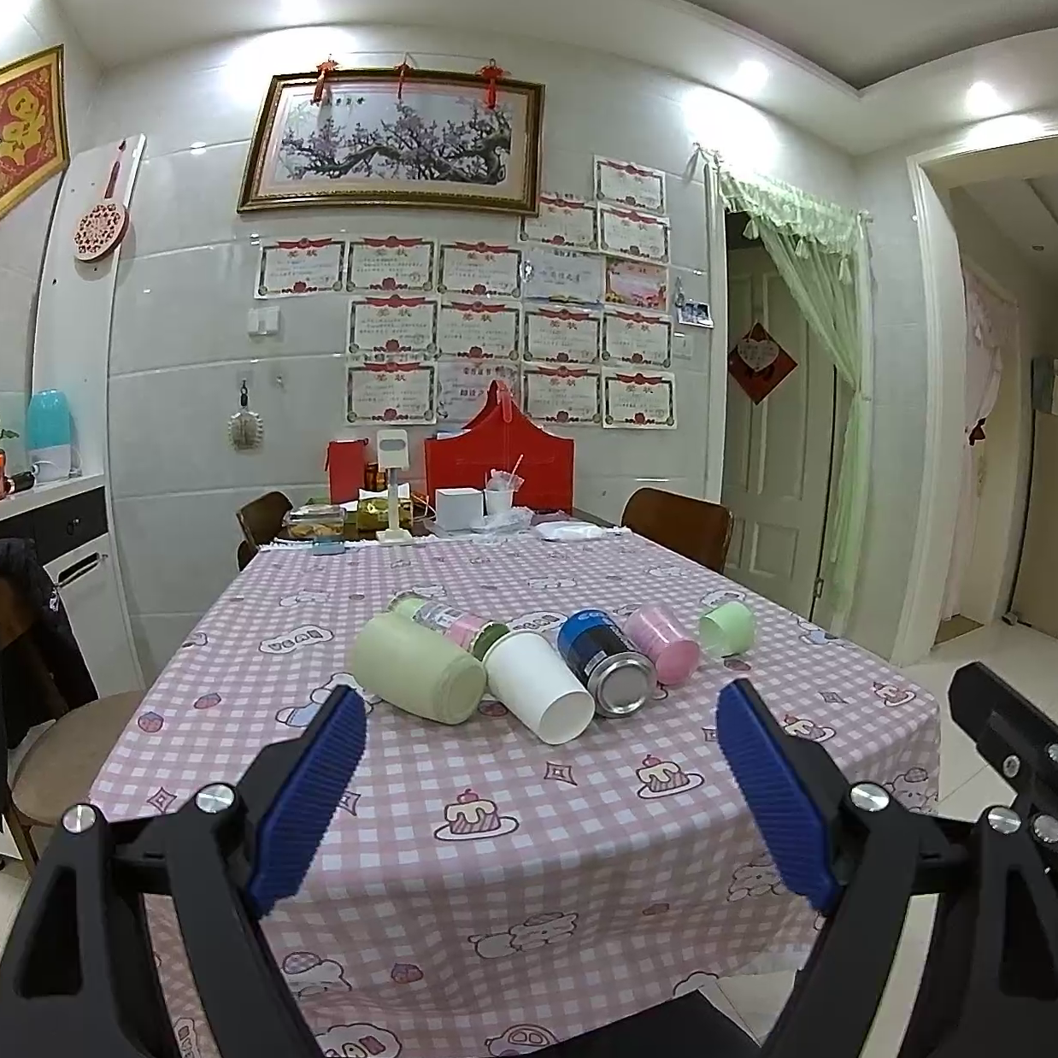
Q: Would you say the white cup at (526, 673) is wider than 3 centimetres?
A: Yes
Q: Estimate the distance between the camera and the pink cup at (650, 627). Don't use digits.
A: Fifty-two centimetres
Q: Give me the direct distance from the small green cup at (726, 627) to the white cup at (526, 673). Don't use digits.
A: Twenty-five centimetres
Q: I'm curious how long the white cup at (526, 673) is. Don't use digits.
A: Eleven centimetres
